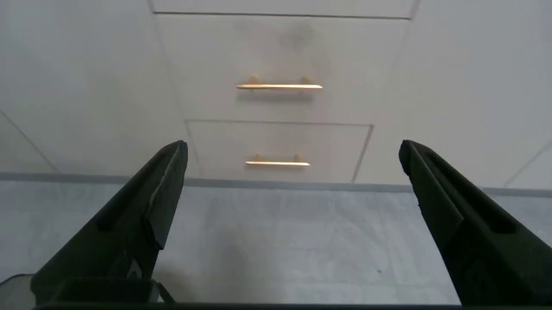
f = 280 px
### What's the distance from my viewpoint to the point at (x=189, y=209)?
30 in

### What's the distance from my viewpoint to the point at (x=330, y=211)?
29 in

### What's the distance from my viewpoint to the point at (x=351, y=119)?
22 in

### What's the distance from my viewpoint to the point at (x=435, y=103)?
21 in

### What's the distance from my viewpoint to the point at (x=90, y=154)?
26 in

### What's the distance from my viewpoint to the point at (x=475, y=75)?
19 in

